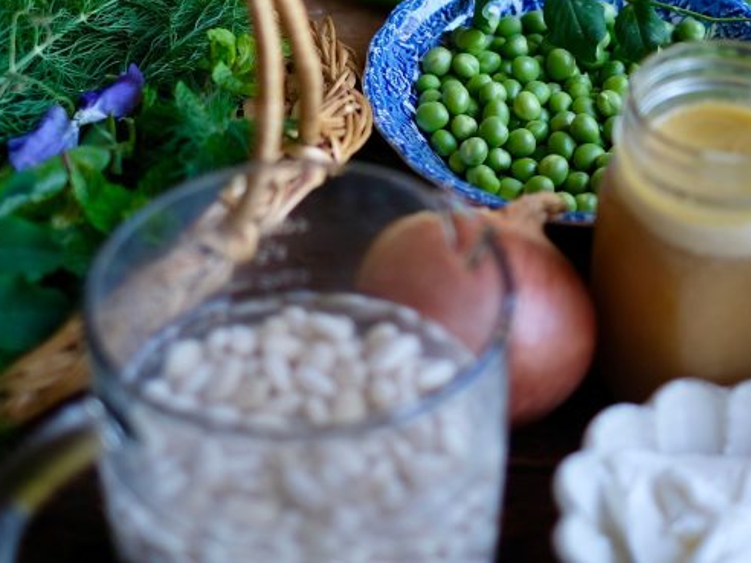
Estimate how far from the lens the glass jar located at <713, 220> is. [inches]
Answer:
About 31.8 inches.
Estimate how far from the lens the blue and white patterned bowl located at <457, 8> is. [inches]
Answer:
About 42.1 inches.
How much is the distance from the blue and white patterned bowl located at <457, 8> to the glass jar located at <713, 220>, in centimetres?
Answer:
About 28.8 centimetres.
